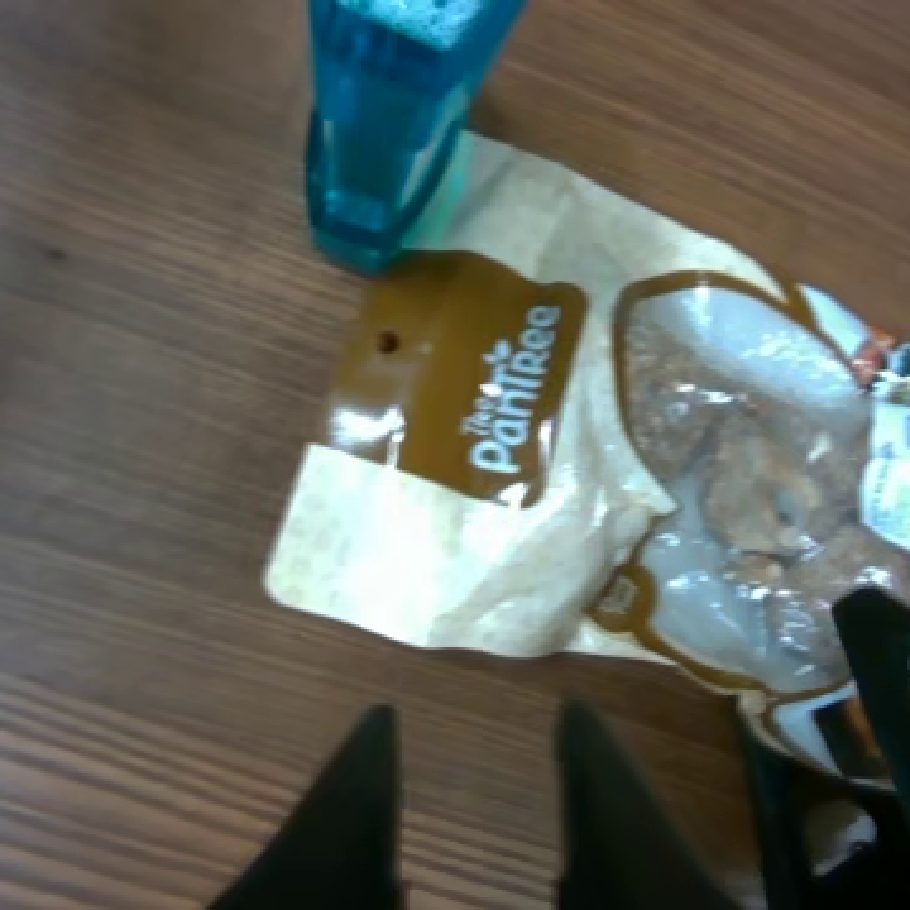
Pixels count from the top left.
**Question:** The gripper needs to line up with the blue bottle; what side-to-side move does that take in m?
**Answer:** 0.011 m left

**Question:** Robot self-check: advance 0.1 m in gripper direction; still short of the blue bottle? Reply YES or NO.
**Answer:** NO

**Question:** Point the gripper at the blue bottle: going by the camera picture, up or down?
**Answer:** Up

